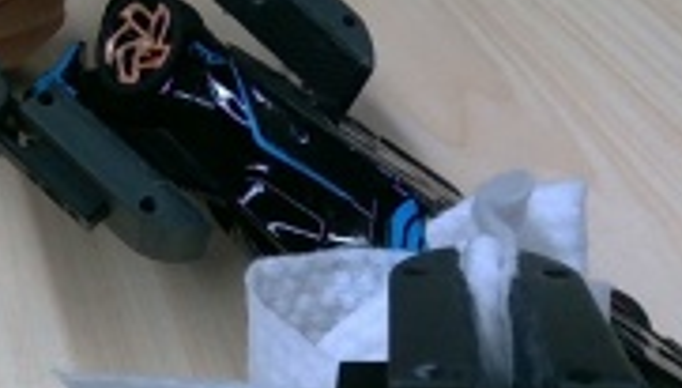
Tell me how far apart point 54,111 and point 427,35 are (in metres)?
0.132

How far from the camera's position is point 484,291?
0.092 m

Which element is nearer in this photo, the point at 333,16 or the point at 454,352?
the point at 454,352

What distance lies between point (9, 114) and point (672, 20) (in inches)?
7.50

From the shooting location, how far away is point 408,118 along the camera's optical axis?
233 millimetres

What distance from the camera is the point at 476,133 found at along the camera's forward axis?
22.6 cm

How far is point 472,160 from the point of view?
0.720 feet

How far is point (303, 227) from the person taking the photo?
17.0 centimetres

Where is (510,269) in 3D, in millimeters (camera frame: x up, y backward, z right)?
(-9, -93, 20)

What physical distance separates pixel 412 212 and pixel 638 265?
2.44 inches

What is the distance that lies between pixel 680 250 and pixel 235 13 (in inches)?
4.66

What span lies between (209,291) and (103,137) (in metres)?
0.056

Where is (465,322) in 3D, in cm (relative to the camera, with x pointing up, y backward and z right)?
(-1.3, -8.1, 1.3)

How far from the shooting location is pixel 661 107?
0.734 feet

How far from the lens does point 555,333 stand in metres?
0.078

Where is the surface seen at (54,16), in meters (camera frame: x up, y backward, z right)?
(0.047, -0.228, -0.076)

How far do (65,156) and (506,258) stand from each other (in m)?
0.096

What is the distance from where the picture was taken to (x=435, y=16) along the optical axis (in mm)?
264

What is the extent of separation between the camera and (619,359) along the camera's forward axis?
0.073 metres
